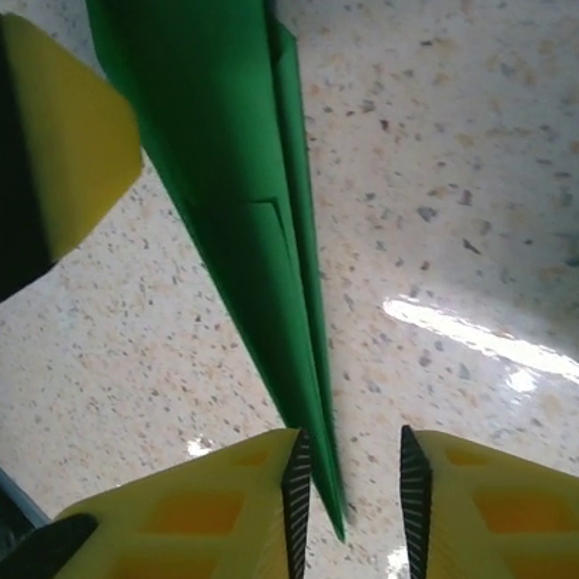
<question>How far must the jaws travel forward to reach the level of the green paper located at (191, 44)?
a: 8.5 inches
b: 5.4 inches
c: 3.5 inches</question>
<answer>c</answer>
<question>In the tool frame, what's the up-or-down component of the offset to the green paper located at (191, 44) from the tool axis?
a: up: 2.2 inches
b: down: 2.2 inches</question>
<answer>a</answer>
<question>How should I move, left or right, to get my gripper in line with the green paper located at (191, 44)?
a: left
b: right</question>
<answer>a</answer>
